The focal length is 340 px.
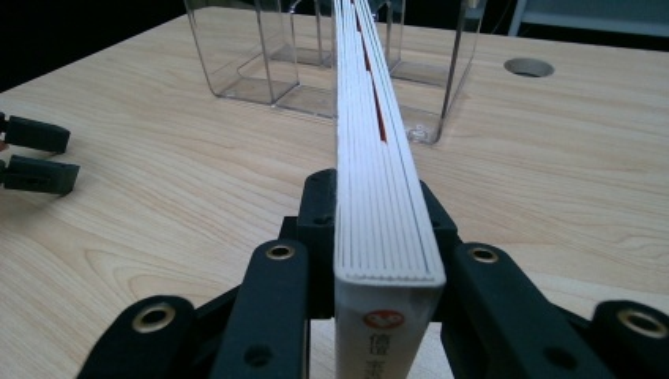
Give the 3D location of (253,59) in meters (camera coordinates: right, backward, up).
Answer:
(-0.089, -0.381, 0.147)

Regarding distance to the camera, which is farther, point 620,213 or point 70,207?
point 70,207

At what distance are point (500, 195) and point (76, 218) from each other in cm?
30.2

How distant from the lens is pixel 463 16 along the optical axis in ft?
0.69

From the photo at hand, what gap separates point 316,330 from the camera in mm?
177

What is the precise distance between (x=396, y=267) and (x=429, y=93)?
1.022 feet

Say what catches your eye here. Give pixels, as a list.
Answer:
- clear box (332, 56)

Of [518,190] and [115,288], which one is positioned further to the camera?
[518,190]

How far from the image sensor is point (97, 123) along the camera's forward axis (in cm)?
34.1

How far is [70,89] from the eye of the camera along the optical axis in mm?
405

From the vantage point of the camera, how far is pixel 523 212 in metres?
0.22

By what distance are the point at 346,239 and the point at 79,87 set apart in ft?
1.56

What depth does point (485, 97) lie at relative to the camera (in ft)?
1.08

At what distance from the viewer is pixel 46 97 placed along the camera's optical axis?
0.39 m

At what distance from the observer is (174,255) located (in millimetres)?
217

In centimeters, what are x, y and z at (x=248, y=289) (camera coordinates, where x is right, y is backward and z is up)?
(-1.5, -6.3, -1.8)

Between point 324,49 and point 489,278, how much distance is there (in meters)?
0.38
